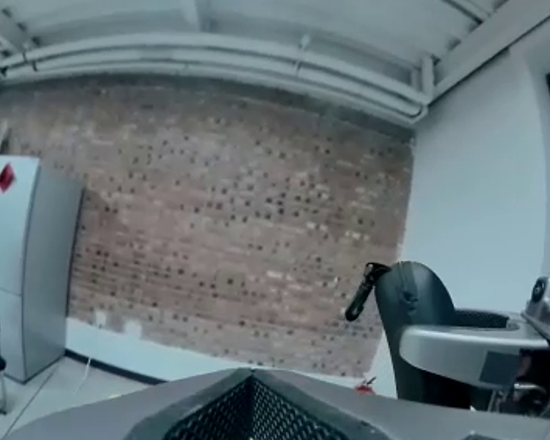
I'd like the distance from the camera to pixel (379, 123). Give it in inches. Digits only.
74.8
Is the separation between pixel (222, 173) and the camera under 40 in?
No.
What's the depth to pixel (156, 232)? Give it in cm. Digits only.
157.1
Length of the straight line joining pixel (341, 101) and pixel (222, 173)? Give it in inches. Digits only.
43.9
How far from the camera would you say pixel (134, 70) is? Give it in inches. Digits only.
64.5
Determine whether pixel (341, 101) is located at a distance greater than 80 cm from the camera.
Yes.
